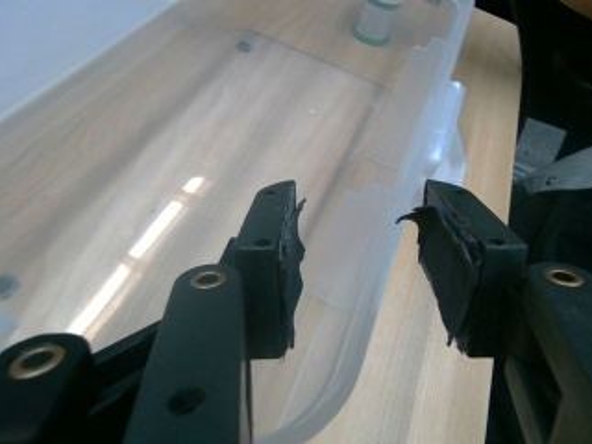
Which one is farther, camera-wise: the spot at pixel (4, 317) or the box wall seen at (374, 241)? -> spot at pixel (4, 317)
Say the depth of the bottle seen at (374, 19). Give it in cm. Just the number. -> 37
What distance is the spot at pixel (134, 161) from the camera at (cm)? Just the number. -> 26
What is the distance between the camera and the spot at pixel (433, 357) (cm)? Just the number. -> 22
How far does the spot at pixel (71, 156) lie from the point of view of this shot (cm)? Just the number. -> 26
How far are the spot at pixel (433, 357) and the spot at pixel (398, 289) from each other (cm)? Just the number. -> 4
